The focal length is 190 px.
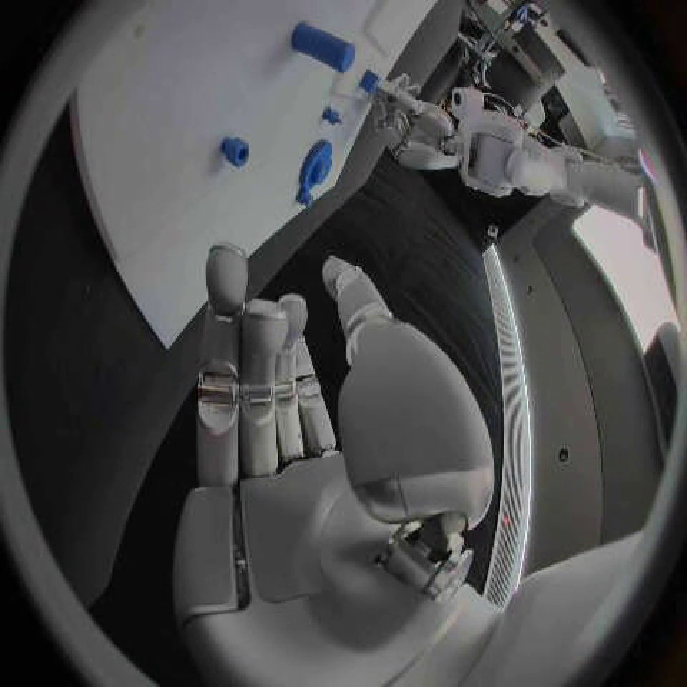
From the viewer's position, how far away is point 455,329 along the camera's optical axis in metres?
1.371

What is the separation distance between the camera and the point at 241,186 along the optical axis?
0.418 feet

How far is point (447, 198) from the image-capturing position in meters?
2.348

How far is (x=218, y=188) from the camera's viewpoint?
104 mm

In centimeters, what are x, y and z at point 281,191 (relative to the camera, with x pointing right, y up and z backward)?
(-6.7, 14.4, -19.5)

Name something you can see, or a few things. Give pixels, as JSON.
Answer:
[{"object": "blue cylinder", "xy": [322, 46]}]

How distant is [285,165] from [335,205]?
1.268 feet

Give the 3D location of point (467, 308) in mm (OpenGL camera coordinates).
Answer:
(1236, 271, -1600)

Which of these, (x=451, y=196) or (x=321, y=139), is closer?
(x=321, y=139)

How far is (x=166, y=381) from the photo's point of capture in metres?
0.179

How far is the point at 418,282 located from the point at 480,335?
35.73 inches

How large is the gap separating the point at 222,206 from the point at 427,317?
1.299 m

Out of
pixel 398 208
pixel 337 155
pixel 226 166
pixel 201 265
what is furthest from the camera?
pixel 398 208

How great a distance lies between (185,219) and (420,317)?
126.2 cm

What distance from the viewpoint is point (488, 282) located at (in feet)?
7.563

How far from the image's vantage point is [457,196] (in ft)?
7.458

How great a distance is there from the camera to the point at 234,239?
0.167m

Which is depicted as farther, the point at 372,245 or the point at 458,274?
the point at 458,274
